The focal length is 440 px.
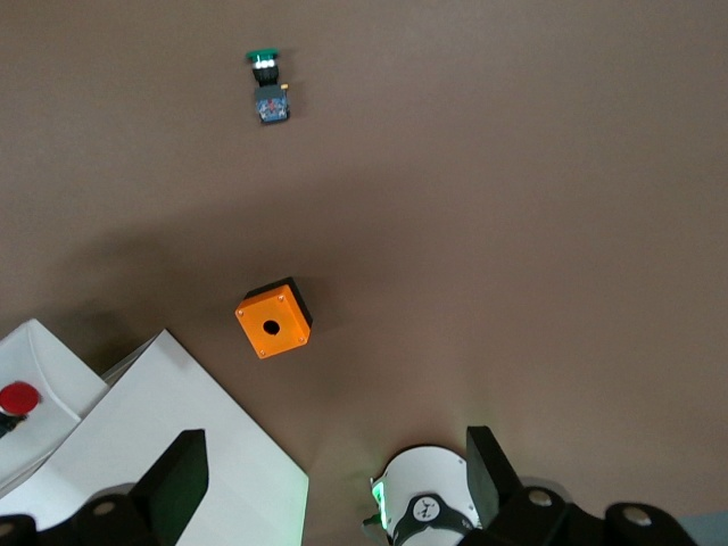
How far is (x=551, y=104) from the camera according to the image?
532 mm

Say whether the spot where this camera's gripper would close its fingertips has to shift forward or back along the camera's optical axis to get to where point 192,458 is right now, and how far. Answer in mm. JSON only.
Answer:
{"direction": "back", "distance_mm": 26}

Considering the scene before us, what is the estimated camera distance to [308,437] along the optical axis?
727 mm

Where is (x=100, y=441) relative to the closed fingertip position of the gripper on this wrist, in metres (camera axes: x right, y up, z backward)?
(-0.264, -0.113, -0.287)

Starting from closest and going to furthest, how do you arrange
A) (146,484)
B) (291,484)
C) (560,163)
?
(146,484) < (560,163) < (291,484)

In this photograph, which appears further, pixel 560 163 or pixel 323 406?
pixel 323 406

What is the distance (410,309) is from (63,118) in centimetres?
51.7

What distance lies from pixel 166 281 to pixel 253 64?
322 mm

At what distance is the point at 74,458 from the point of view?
0.417 m

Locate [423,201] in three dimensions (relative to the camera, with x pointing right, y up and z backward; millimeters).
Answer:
(75, 96, -579)

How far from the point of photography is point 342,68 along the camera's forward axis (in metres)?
0.522

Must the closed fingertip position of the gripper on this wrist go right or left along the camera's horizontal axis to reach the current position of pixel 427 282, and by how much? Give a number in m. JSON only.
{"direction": "right", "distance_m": 0.096}

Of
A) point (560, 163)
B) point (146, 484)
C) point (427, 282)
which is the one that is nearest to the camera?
point (146, 484)

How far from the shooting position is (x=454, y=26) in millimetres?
504

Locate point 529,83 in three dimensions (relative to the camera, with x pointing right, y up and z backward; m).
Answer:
(0.195, 0.230, -0.525)

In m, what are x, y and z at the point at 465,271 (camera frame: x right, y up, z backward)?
(0.138, 0.005, -0.615)

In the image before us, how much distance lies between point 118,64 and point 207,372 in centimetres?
43.8

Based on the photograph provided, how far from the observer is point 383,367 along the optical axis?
675 millimetres

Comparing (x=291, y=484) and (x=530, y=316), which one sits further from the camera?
(x=291, y=484)

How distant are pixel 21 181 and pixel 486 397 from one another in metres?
0.729

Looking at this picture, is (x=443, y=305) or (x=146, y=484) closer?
(x=146, y=484)

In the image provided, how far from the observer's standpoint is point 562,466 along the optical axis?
29.12 inches

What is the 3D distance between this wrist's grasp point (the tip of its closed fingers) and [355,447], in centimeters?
61.4

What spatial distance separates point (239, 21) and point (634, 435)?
2.733 ft

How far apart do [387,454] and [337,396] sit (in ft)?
0.467

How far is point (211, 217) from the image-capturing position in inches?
23.33

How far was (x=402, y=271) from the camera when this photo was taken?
24.26 inches
